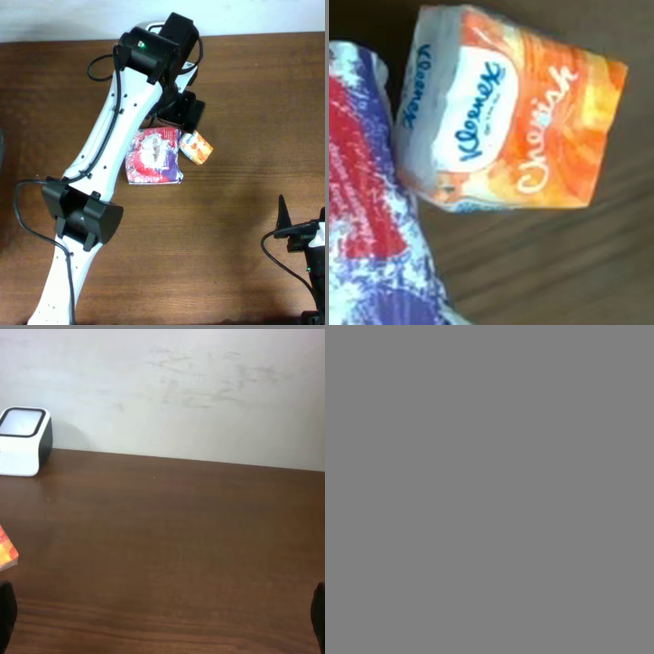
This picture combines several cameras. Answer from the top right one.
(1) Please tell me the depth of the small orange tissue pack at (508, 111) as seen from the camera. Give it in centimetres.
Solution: 20.9
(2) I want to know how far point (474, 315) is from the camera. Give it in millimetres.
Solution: 269
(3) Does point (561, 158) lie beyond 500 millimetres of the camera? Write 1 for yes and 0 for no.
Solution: 0
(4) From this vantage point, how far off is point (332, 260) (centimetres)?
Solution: 18.6
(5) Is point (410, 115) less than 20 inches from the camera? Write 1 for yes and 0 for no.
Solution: 1
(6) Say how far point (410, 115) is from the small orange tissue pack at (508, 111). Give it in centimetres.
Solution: 2.9
